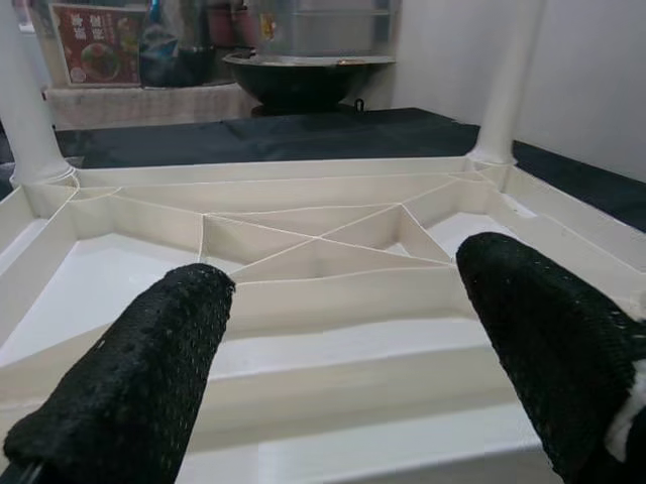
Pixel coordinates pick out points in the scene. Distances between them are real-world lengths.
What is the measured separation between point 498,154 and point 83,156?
51.5 centimetres

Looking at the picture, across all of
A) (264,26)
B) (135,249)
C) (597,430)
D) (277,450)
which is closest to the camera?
(597,430)

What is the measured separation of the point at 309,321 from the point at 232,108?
1.06 meters

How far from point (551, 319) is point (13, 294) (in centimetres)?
26.9

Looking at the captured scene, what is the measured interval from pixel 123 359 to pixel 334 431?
129mm

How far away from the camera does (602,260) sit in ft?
0.83

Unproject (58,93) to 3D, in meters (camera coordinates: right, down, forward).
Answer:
(-0.656, -0.355, 0.999)

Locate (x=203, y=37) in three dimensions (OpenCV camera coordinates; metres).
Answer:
(-0.340, -0.552, 1.123)

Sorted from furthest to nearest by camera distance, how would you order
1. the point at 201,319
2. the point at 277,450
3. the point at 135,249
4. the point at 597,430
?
1. the point at 135,249
2. the point at 277,450
3. the point at 201,319
4. the point at 597,430

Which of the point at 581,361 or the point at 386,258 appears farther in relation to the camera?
the point at 386,258

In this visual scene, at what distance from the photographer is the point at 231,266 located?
0.903ft

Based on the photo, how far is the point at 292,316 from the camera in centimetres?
21.2

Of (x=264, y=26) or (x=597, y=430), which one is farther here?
(x=264, y=26)

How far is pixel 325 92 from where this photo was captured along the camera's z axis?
3.129 feet

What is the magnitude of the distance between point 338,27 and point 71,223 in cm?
77.2

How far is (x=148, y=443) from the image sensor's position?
6.2 cm

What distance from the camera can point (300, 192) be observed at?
0.36m

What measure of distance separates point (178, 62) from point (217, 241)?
982 millimetres

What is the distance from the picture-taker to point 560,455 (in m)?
0.07

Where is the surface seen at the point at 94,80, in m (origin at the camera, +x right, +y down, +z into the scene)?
(-0.591, -0.403, 1.038)

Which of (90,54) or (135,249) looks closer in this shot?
(135,249)

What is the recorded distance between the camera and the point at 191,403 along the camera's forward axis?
0.08 m

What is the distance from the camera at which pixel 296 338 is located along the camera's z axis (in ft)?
0.69
